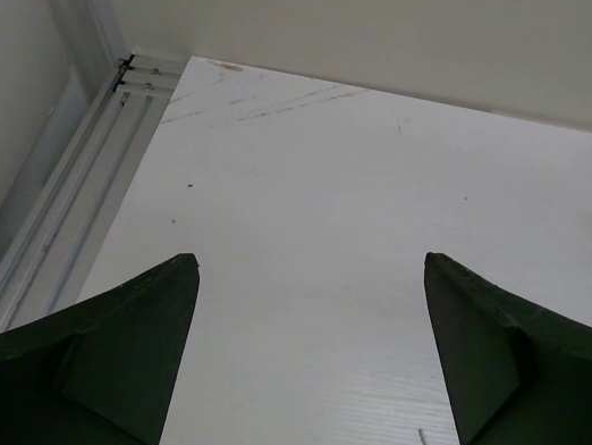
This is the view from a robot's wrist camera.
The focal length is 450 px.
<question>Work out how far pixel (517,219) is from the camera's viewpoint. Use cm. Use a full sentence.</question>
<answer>From the lens, pixel (517,219) is about 50.5cm away.</answer>
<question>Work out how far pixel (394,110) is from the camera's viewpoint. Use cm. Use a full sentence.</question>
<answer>From the lens, pixel (394,110) is about 58.2cm away.</answer>
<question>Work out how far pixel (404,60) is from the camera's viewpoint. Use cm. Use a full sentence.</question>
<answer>From the lens, pixel (404,60) is about 55.4cm away.</answer>
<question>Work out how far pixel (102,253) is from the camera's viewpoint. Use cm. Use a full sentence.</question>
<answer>From the lens, pixel (102,253) is about 44.7cm away.</answer>
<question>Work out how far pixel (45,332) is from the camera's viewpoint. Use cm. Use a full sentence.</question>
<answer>From the lens, pixel (45,332) is about 8.5cm away.</answer>
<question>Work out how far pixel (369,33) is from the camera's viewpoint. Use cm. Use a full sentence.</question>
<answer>From the lens, pixel (369,33) is about 53.0cm away.</answer>
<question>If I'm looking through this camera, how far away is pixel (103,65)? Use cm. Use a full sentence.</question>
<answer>The range from the camera to pixel (103,65) is 65.9cm.</answer>
